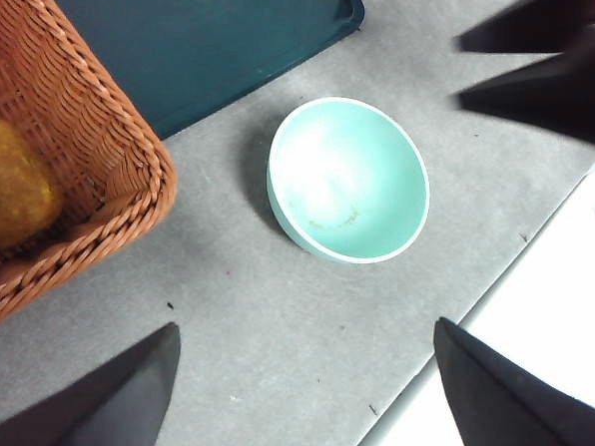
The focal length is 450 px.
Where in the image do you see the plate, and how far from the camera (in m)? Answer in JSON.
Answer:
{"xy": [213, 44], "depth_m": 0.359}

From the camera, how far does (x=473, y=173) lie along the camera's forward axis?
42.2 cm

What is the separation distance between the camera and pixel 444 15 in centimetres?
47.1

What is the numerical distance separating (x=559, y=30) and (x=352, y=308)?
0.721ft

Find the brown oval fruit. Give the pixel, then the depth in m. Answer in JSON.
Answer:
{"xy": [11, 184], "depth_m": 0.234}

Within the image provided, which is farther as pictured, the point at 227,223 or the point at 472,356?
the point at 227,223

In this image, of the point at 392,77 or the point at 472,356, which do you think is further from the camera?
the point at 392,77

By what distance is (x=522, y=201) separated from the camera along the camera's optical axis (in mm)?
432

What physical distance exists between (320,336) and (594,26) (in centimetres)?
23.9

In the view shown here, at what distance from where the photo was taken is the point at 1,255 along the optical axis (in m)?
0.26

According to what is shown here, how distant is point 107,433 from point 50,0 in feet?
0.86

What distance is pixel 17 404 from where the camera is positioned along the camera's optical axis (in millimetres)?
253

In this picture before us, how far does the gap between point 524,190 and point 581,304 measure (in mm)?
118

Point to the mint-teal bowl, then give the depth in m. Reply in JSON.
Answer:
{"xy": [346, 178], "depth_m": 0.372}

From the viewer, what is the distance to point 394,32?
43.9cm

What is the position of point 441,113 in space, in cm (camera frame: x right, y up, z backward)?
(13.7, 10.5, -43.0)

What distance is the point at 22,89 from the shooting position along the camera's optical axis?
29.1 centimetres

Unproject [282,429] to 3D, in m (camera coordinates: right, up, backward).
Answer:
(-0.010, -0.135, -0.296)

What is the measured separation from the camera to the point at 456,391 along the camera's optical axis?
10.5cm

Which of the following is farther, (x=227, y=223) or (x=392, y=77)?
(x=392, y=77)
